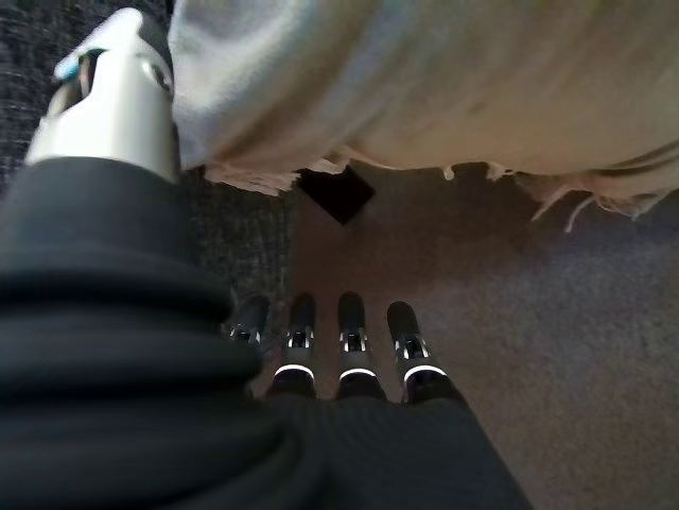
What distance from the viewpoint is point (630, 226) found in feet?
0.896

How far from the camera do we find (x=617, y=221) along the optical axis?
0.278 metres

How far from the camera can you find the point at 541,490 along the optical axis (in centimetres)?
36.6

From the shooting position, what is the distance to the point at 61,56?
10.2 cm
